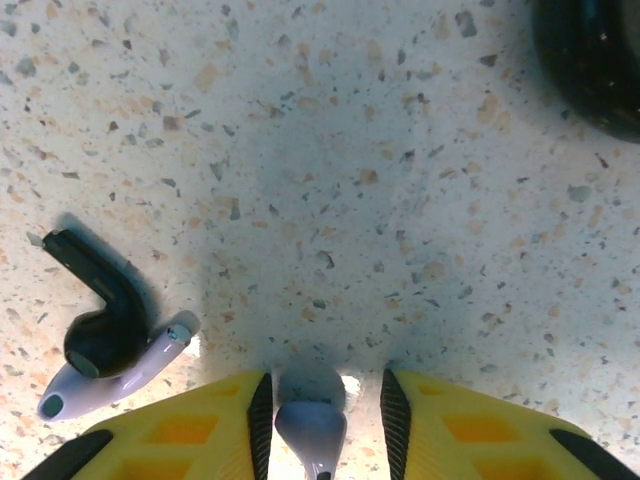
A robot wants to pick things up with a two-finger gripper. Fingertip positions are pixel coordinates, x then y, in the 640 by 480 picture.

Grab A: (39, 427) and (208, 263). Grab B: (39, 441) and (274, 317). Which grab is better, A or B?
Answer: A

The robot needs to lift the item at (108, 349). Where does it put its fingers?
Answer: [[36, 420], [184, 247]]

